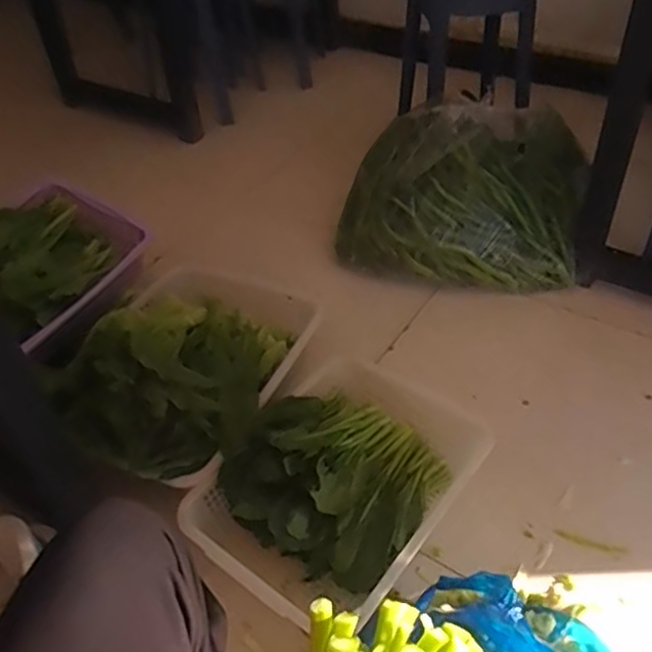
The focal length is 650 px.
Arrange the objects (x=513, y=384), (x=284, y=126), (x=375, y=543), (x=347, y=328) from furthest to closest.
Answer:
(x=284, y=126) > (x=347, y=328) > (x=513, y=384) > (x=375, y=543)

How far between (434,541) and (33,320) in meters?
0.70

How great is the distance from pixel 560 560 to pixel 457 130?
76.0 centimetres

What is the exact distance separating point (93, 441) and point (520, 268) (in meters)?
0.81

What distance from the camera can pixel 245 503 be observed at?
34.22 inches

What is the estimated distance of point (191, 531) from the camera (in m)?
0.88

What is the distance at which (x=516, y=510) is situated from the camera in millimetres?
959

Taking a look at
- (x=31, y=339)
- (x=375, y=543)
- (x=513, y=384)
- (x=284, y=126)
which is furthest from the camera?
(x=284, y=126)

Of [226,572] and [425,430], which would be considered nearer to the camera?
[226,572]

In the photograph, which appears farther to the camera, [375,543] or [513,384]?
[513,384]

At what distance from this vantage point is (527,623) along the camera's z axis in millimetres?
779

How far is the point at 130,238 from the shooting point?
1.15 m

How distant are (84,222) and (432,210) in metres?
0.62

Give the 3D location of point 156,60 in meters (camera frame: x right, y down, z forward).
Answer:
(-0.443, -0.695, 1.707)

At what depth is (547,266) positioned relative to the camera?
1222 mm

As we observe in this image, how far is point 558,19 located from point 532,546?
1.47 metres

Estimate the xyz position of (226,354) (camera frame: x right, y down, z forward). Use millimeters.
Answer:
(-160, 45, 1044)

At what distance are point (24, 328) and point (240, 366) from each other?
13.83 inches

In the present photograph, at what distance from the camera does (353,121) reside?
5.914ft

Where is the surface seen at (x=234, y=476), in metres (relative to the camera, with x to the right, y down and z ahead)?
(-0.125, 0.205, 0.888)

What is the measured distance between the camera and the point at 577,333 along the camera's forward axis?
46.71 inches

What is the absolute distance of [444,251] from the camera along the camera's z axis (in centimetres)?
121.8
